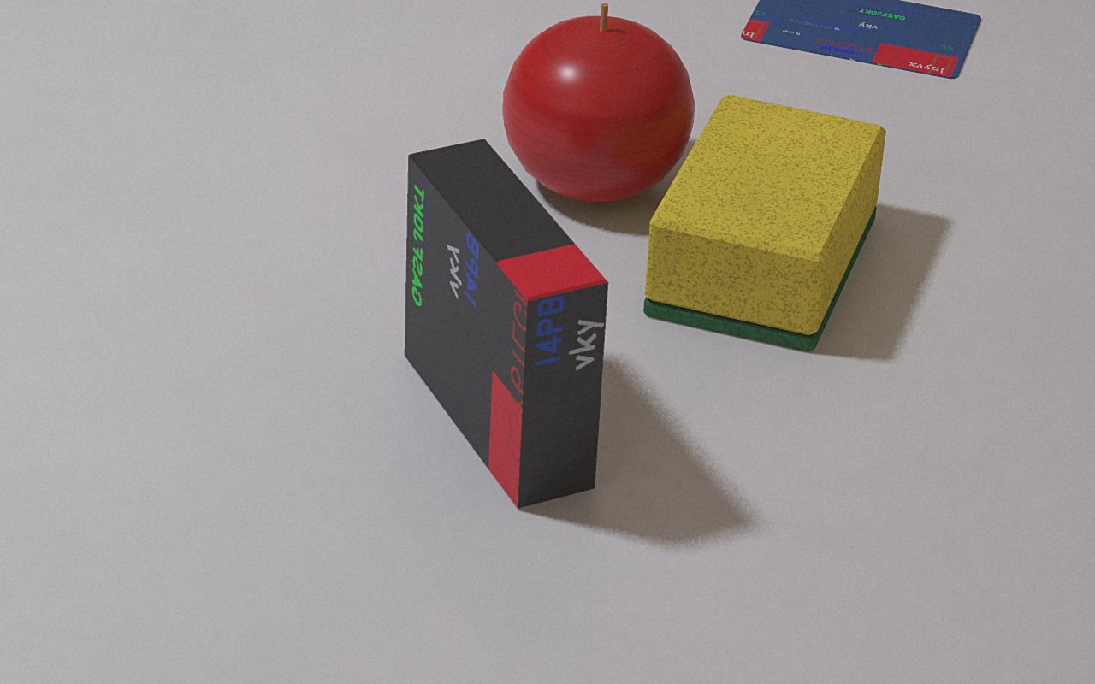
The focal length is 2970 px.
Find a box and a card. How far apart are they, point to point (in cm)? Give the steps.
Box: pixel (504, 321), depth ≈ 88.2 cm
Card: pixel (868, 32), depth ≈ 116.2 cm
Offset across the image ≈ 18.0 cm
Depth offset = 116.2 − 88.2 = 28.0 cm
Distance = √(offset across the image² + depth offset²) = √(18.0² + 28.0²) = 33.3 cm
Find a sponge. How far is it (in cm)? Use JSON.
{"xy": [764, 222], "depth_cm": 97.5}
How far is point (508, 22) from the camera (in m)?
1.158
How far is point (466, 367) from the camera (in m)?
0.919
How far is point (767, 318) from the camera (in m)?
0.979
